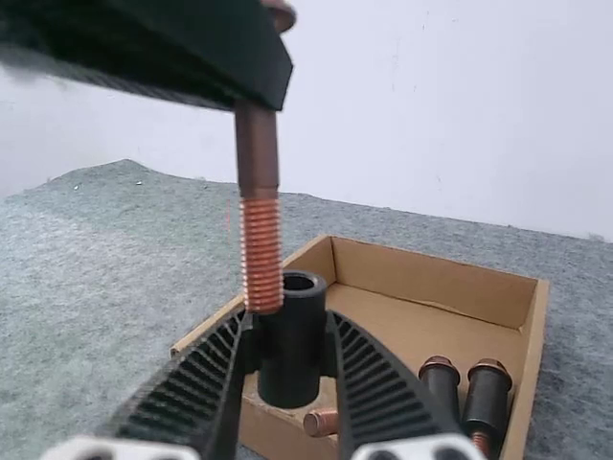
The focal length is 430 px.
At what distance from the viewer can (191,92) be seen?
90mm

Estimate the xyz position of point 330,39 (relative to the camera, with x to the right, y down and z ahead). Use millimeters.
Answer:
(15, -185, 421)

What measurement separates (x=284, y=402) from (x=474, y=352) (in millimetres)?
171

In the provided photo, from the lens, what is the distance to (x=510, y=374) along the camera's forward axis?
9.10 inches

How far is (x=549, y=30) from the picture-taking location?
0.333 metres

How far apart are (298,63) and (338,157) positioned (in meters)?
0.105

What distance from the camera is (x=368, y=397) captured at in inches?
3.40

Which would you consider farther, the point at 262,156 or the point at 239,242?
the point at 239,242

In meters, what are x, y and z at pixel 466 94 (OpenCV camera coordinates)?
(0.132, -0.119, 0.379)

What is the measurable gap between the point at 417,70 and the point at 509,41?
0.077m

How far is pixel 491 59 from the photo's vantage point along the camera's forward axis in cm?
36.0

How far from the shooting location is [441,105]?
1.291 ft

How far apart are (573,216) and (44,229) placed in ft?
1.733

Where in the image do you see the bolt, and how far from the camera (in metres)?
(259, 231), 0.096 metres

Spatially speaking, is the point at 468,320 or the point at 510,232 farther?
the point at 510,232

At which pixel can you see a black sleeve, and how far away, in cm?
(290, 359), 10.9 cm

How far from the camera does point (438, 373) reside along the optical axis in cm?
21.5

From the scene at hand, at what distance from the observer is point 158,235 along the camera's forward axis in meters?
0.437

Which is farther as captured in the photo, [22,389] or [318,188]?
[318,188]
